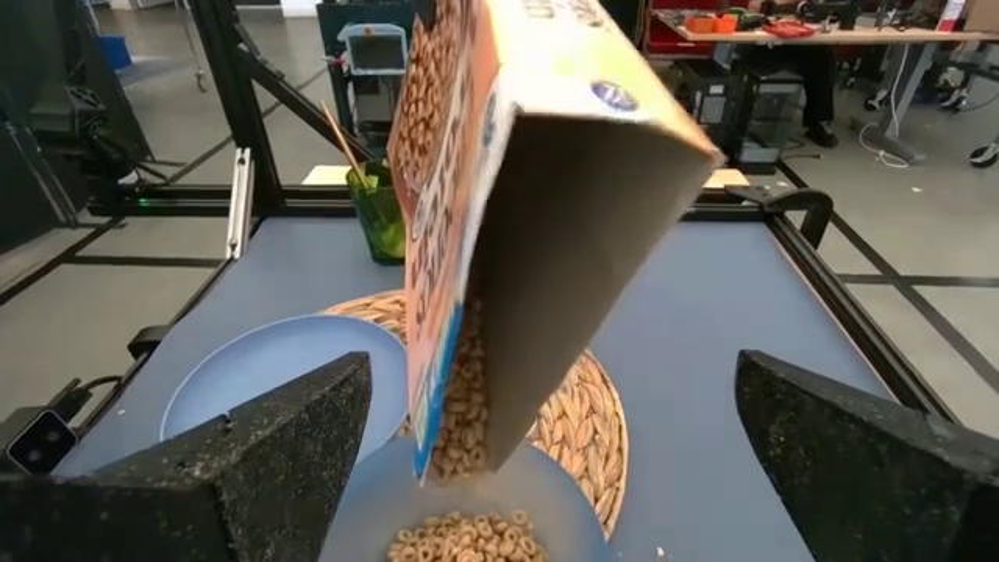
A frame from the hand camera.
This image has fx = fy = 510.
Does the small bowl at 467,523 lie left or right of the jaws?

Left

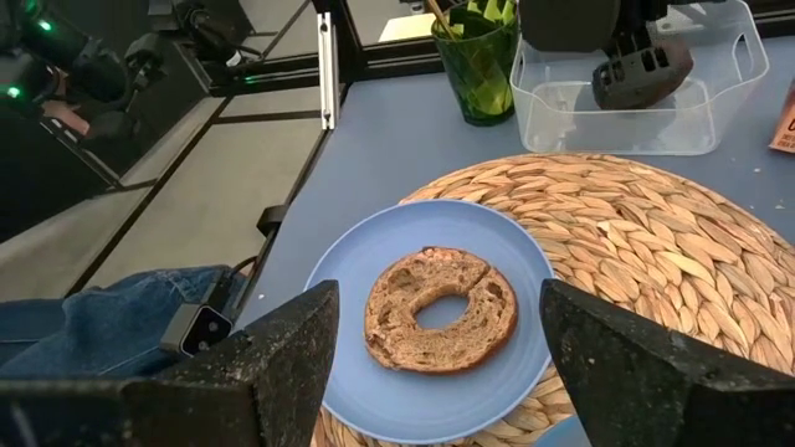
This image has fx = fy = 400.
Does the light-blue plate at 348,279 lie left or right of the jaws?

Left

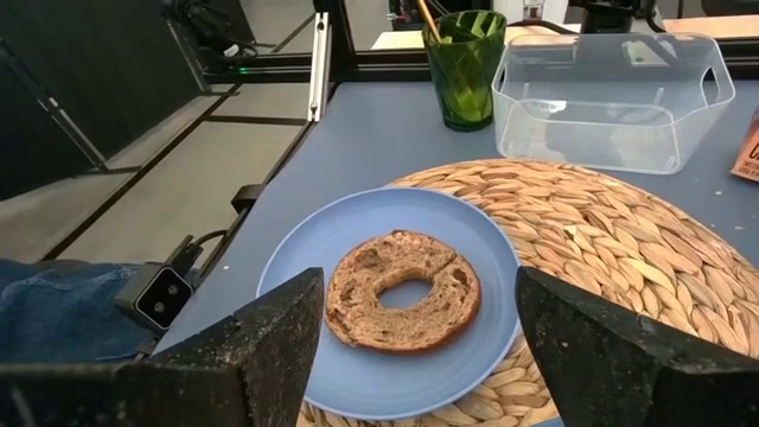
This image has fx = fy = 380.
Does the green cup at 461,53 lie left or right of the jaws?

Right

